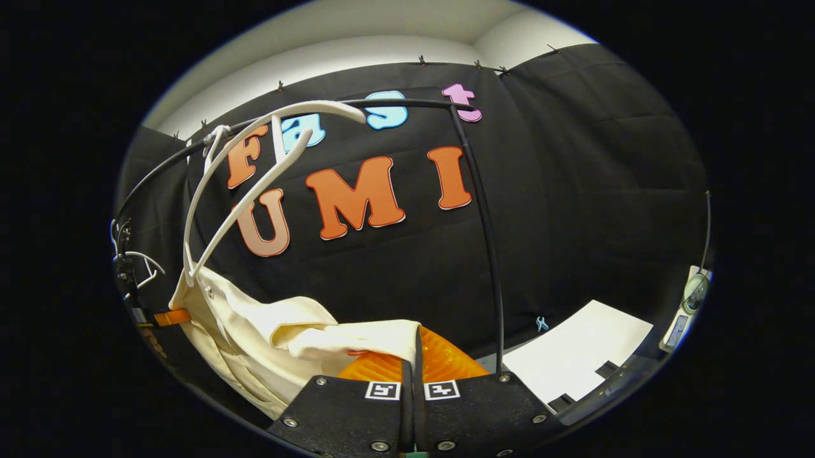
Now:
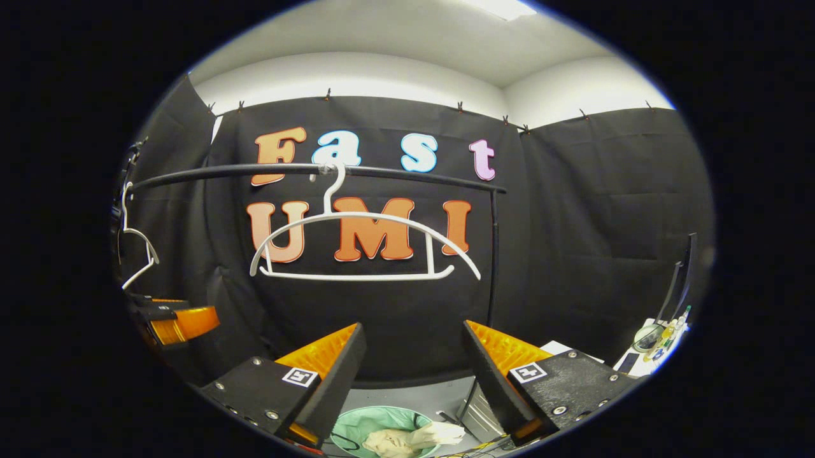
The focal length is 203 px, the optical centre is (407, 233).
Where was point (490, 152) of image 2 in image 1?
[469, 94]
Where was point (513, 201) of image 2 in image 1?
[512, 140]
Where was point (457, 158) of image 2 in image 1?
[431, 105]
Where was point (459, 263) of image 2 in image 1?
[463, 216]
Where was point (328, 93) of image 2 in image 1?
[280, 84]
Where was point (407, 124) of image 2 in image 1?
[367, 87]
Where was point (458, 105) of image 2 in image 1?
[420, 59]
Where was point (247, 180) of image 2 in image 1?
[224, 186]
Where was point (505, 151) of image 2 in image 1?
[486, 92]
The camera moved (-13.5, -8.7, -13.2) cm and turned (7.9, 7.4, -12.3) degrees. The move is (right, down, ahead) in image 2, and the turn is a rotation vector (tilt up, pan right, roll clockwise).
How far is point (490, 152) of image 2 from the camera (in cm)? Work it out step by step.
In image 1: (469, 94)
Lens distortion: too large to triangulate
Depth ~ 107.8 cm
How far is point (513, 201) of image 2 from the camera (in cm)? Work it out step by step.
In image 1: (512, 140)
Lens distortion: too large to triangulate
Depth ~ 113.2 cm
